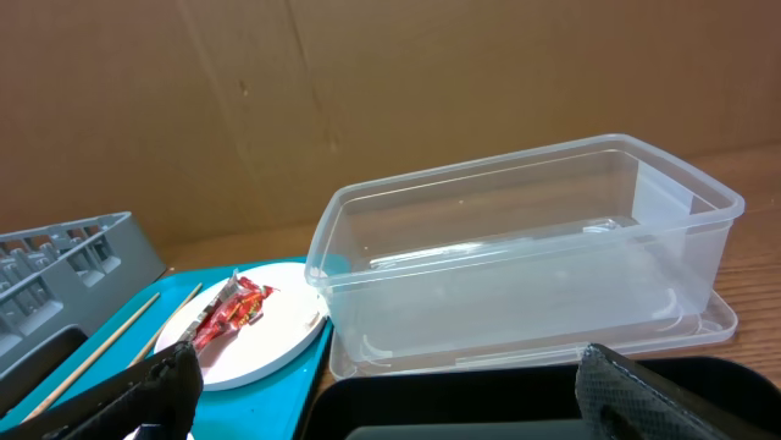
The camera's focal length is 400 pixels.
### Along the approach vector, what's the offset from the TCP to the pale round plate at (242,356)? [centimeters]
22.1 centimeters

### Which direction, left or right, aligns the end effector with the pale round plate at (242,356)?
Left

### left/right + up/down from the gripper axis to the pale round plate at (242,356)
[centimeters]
14.2 centimeters left / 21.0 centimeters down

